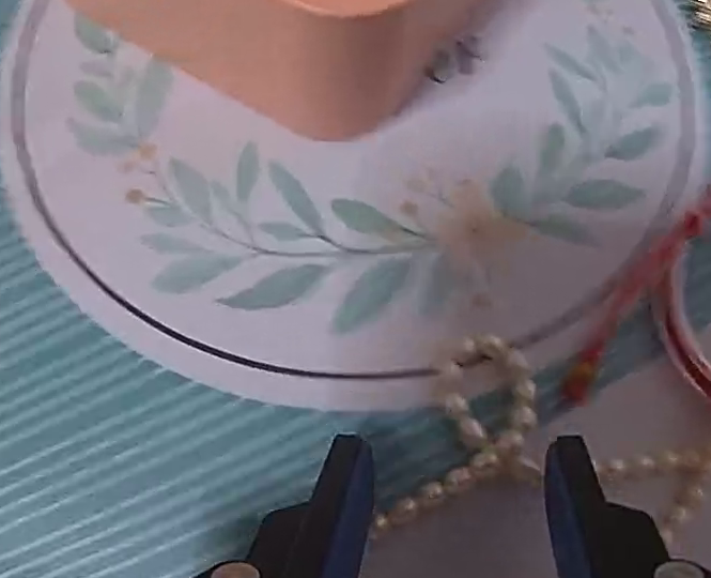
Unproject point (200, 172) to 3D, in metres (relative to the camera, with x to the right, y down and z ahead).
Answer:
(-0.037, -0.027, 0.151)

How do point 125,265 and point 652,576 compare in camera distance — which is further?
point 125,265

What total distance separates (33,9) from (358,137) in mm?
109

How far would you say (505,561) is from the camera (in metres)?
0.126

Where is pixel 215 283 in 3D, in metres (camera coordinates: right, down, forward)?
(-0.031, -0.001, 0.143)

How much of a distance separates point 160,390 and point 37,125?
0.255ft

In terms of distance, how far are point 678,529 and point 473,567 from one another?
0.048 m

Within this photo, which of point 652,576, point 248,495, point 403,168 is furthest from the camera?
point 403,168

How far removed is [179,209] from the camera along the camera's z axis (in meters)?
0.148

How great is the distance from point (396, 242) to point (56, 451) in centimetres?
8.9

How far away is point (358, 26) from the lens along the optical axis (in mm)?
116

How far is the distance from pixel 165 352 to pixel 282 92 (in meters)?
0.062

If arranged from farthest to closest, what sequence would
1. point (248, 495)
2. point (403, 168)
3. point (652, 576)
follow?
point (403, 168), point (248, 495), point (652, 576)

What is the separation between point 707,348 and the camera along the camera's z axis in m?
0.144

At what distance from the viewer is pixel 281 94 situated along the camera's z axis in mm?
144

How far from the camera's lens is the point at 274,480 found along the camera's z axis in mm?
130

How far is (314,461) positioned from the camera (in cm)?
13.2

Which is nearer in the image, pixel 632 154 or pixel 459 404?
pixel 459 404

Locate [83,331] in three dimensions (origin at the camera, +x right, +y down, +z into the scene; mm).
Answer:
(-61, 9, 138)

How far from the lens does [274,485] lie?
13.0 centimetres

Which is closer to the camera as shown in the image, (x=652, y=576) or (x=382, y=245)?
(x=652, y=576)

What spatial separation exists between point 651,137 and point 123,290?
0.140 metres

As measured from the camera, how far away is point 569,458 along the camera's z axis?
0.100 m
